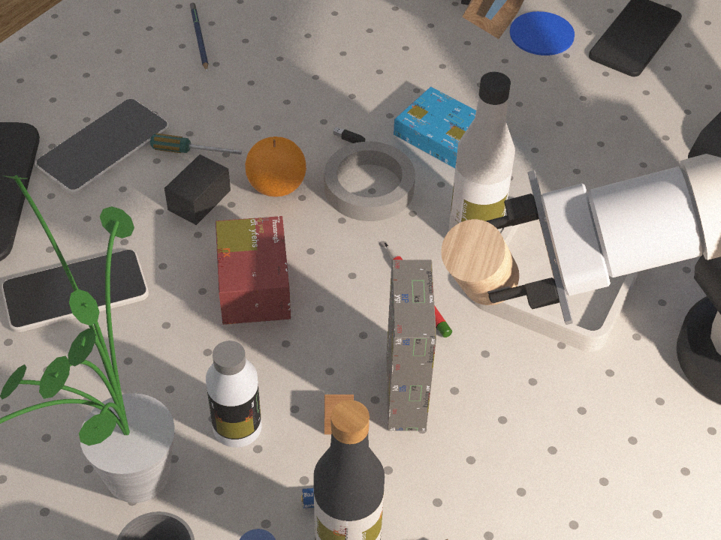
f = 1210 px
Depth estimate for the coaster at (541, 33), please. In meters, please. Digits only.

1.59

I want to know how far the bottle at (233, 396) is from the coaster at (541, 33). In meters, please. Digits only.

0.73

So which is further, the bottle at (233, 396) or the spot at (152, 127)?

spot at (152, 127)

